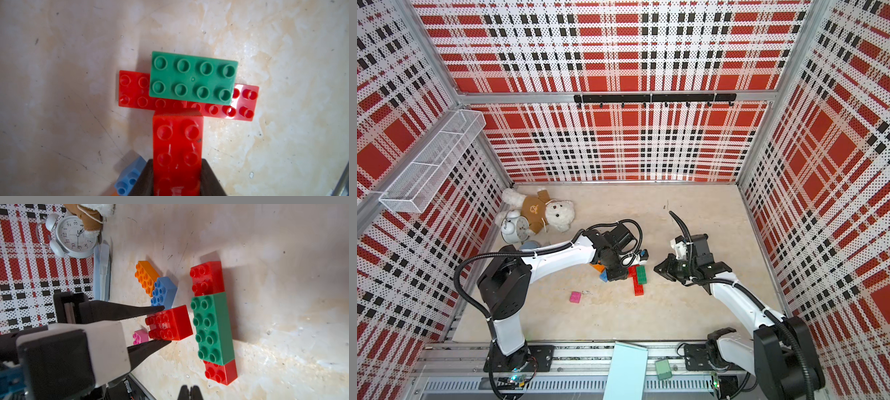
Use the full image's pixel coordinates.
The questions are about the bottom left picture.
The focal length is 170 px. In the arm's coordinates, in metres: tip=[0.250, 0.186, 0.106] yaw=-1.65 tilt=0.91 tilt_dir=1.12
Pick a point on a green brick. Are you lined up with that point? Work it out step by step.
Green brick: at (213, 328)
Where the gripper would land if lowered straight down: (269, 346)
Error right in the picture ≈ -0.036 m
Error up in the picture ≈ 0.015 m
Picture right, in the arm's axes = (cos(yaw), sin(yaw)) = (cos(-1.65), sin(-1.65)) = (-0.079, -0.997)
Picture up, in the arm's axes = (-sin(yaw), cos(yaw)) = (0.997, -0.079)
Move = error right × picture right + error up × picture up = -0.036 × (-0.079, -0.997) + 0.015 × (0.997, -0.079) = (0.018, 0.035) m
New position = tip + move = (0.250, 0.186) + (0.018, 0.035) = (0.268, 0.221) m
Distance to move = √(0.018² + 0.035²) = 0.039 m
Lined up (within 0.02 m)? 0.039 ≥ 0.02, so no
